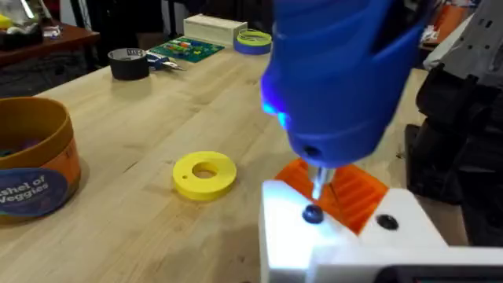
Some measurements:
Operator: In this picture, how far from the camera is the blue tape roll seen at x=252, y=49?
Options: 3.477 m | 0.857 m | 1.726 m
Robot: 0.857 m
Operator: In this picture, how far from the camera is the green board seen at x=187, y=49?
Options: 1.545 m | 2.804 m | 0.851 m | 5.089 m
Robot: 0.851 m
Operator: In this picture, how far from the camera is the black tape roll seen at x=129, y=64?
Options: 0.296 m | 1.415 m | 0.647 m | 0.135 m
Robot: 0.647 m
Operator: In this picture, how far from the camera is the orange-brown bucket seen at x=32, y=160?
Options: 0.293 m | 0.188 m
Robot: 0.293 m
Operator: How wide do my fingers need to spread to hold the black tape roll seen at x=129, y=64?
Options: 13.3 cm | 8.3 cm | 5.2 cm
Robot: 8.3 cm
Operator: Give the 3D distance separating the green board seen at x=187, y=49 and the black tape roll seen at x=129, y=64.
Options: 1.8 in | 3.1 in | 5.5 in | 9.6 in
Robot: 9.6 in
